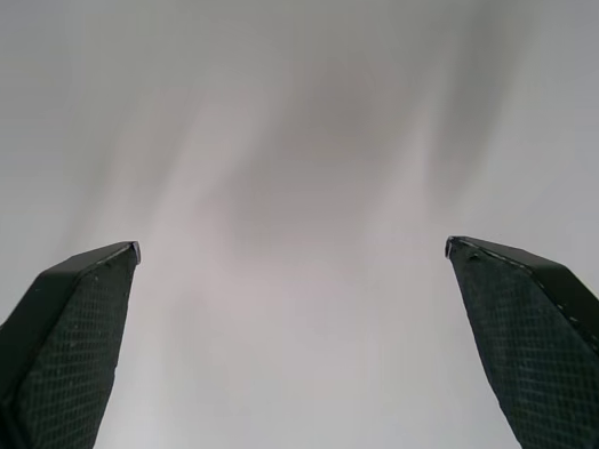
The point at column 553, row 398 — depth, in metres?
Answer: 0.069 metres
Find which of the point at column 478, row 90 and the point at column 572, row 321 lies farther from the camera.
Answer: the point at column 478, row 90
Find which of the point at column 585, row 367 and the point at column 142, row 202 lies farther from the camera.
Answer: the point at column 142, row 202
How far is the point at column 478, row 90 to the point at column 553, row 398, in metres?
Answer: 0.095 metres
The point at column 585, row 367 is how far from the point at column 572, row 321, in metres?
Answer: 0.006 metres
What's the as-the-crow-flies distance from the point at column 128, row 202 to the point at column 142, row 202, in metres?
Answer: 0.004 metres
